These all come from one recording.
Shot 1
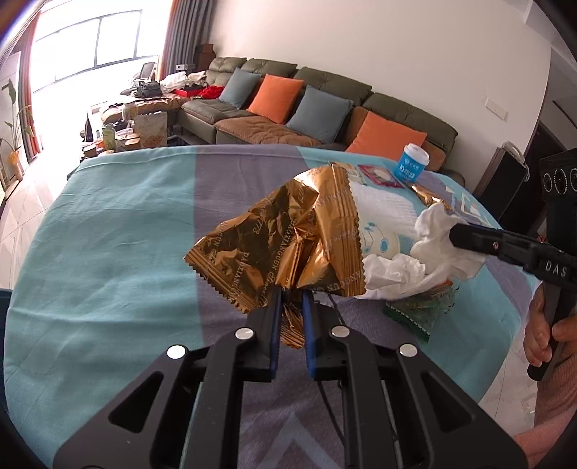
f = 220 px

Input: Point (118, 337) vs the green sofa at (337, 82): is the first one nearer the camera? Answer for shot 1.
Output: Yes.
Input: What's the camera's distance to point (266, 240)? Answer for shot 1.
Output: Around 111 millimeters.
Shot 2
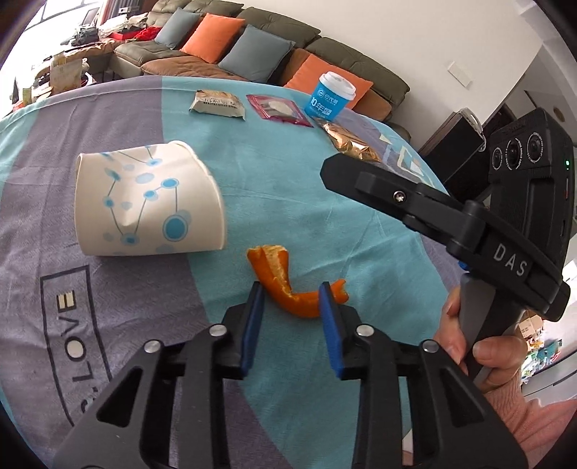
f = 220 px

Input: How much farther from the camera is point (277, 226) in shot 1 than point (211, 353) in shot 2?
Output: 49 millimeters.
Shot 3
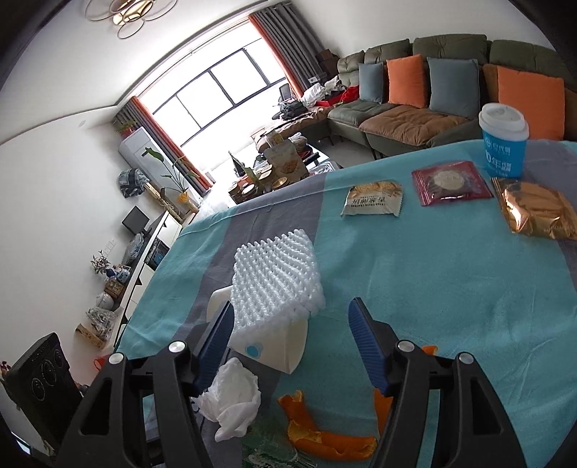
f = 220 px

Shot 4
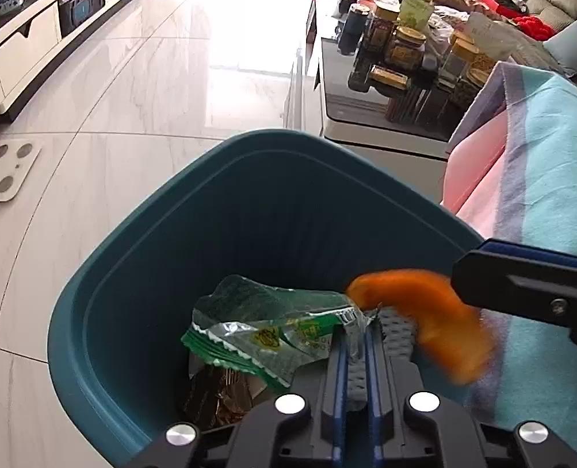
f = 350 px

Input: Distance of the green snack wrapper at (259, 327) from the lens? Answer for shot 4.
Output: Around 122 millimeters.
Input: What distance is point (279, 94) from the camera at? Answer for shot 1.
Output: Around 1550 millimeters.
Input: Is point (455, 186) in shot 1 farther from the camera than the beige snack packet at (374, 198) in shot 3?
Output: Yes.
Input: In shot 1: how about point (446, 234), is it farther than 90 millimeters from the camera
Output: Yes.
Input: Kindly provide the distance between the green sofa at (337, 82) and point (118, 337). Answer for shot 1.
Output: Around 1902 millimeters.
